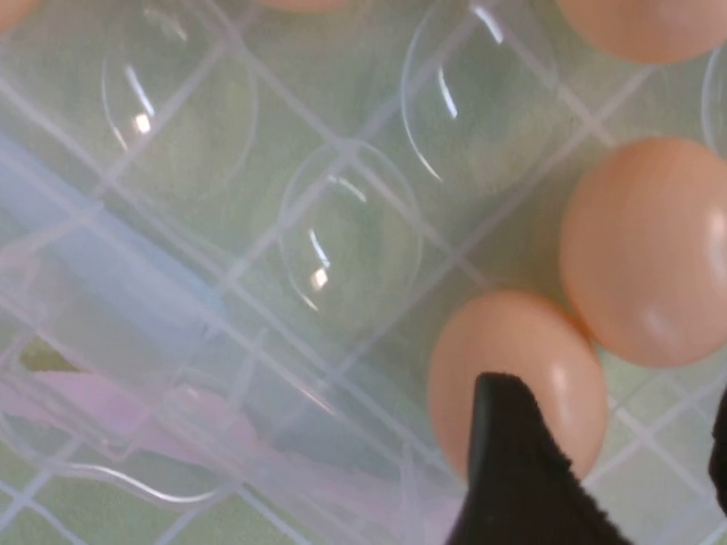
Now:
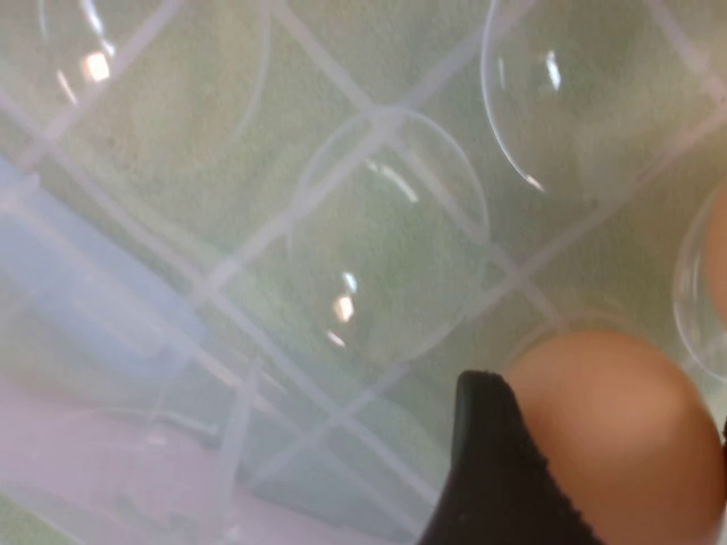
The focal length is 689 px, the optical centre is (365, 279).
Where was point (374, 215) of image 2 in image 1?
[345, 217]
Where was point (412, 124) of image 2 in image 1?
[367, 149]
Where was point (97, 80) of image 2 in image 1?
[142, 133]
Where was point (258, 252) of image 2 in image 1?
[263, 250]
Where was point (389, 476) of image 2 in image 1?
[375, 425]
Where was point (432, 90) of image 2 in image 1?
[378, 124]
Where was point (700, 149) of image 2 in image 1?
[574, 153]
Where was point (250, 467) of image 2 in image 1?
[267, 423]
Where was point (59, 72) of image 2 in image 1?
[116, 129]
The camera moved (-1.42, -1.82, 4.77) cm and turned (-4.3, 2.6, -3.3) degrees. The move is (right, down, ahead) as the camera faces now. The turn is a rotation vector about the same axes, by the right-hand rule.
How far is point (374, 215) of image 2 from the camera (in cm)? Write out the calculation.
In image 1: (345, 217)
Lens distortion: small
With the camera's turn undone = (345, 217) rotated by (4.3, -2.6, 3.3) degrees = (318, 162)
Shift in x = 318 - 374 = -56 px
Pixels from centre = 318 - 365 = -47 px
Depth = (focal length × move right - pixels from centre × move ahead) / shift = (689 × (-1.42) - (-47) × 4.77) / (-56) = (-978.38 - (-224.19)) / (-56) = -754.19 / (-56) = 13.5 cm
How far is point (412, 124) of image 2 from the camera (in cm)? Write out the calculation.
In image 1: (367, 149)
Lens distortion: small
With the camera's turn undone = (367, 149) rotated by (4.3, -2.6, 3.3) degrees = (345, 94)
Shift in x = 345 - 412 = -67 px
Pixels from centre = 345 - 365 = -20 px
Depth = (focal length × move right - pixels from centre × move ahead) / shift = (689 × (-1.42) - (-20) × 4.77) / (-67) = (-978.38 - (-95.4)) / (-67) = -882.98 / (-67) = 13.2 cm
